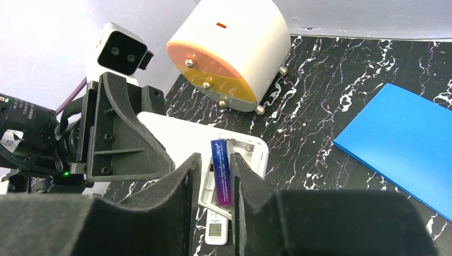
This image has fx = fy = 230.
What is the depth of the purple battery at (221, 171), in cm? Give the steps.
Physical size ≈ 4.1 cm
Edges: (218, 139), (225, 205)
Size in the image = √((225 - 218)² + (205 - 139)²) = 66 px
Depth = focal length × physical size / size in the image = 230 × 4.1 / 66 = 14.3 cm
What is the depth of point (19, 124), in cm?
22.4
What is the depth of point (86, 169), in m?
0.199
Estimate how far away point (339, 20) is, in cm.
57.1
